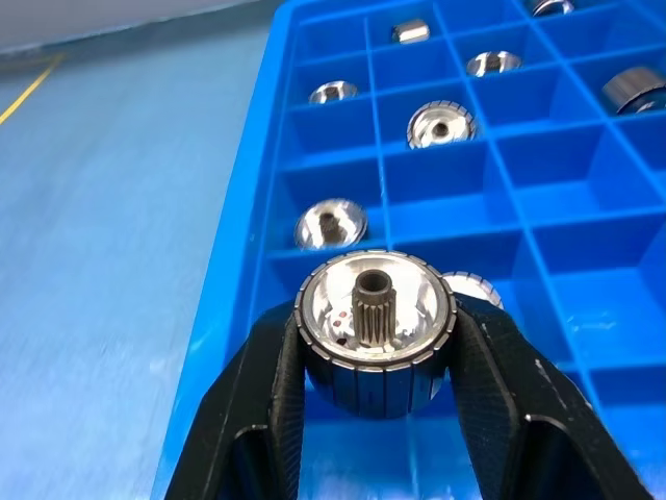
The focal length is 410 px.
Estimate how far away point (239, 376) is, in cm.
7.1
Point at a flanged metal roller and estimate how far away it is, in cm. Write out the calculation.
Pixel: (376, 324)
Opposite edges: (363, 416), (382, 250)
Size in the image = sqrt((382 - 363)**2 + (416 - 250)**2) = 167 px
Physical size ~ 3.8 cm
Distance from the camera = focal length * physical size / size in the image = 410 * 3.8 / 167 = 9.3 cm
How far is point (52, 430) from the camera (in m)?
0.177
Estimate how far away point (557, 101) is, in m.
0.220
